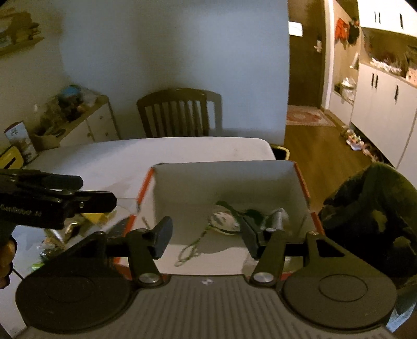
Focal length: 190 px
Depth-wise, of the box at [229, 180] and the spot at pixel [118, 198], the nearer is the box at [229, 180].
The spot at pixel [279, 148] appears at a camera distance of 130 cm.
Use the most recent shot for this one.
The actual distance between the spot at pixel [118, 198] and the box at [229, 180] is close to 28 cm.
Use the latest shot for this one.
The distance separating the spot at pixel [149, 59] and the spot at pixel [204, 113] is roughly 50 cm.
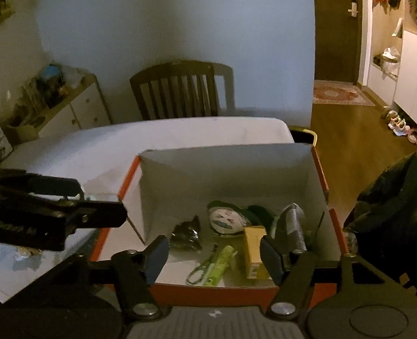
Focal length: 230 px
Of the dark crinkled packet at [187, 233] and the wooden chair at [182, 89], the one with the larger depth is the wooden chair.
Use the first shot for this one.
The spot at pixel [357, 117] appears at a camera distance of 168 cm.
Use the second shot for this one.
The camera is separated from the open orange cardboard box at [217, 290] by 18 cm.
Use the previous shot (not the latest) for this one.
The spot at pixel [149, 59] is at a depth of 103 cm.
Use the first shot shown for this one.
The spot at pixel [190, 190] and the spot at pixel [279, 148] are 108 cm apart.
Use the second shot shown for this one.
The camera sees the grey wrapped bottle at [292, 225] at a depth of 27 cm.
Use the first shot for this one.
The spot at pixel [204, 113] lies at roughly 113 cm from the camera.
